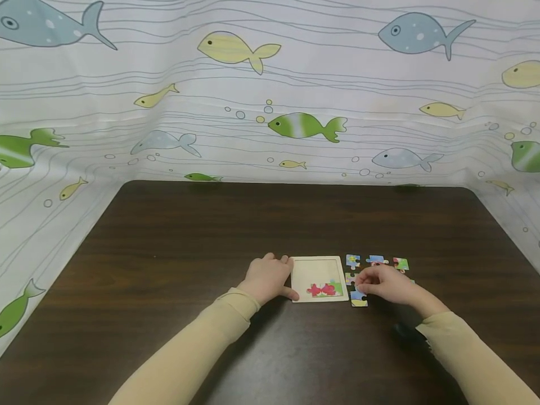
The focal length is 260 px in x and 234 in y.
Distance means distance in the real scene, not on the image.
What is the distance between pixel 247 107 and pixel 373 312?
1.686ft

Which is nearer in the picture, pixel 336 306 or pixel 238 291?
pixel 238 291

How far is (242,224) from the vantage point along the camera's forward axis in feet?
2.063

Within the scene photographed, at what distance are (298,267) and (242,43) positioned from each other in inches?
18.98

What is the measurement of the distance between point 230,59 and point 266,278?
1.433 feet

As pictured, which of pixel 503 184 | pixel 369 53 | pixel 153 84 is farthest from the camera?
pixel 503 184

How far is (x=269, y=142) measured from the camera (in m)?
0.621

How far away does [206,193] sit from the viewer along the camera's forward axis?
2.431 ft

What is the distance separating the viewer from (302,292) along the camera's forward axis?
0.508m

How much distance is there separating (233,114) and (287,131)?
0.125 metres

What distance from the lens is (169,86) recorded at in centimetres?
52.5

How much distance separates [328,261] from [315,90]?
39.8 cm

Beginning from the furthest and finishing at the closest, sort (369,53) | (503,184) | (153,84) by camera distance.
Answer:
1. (503,184)
2. (153,84)
3. (369,53)

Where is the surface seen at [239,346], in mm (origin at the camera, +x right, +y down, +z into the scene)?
(-51, 272, 452)

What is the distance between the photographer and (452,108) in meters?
0.511

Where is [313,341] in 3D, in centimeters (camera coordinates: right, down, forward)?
(7.4, 26.3, 43.9)

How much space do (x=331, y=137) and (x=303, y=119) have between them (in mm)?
83

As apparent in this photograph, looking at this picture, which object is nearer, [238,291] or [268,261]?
[238,291]

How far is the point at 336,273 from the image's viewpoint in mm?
539

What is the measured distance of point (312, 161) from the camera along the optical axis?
2.184ft

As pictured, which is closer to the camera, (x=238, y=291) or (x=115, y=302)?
(x=238, y=291)

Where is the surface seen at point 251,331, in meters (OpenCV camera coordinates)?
(-0.032, 0.255, 0.469)

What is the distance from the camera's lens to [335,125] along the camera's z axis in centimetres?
57.5
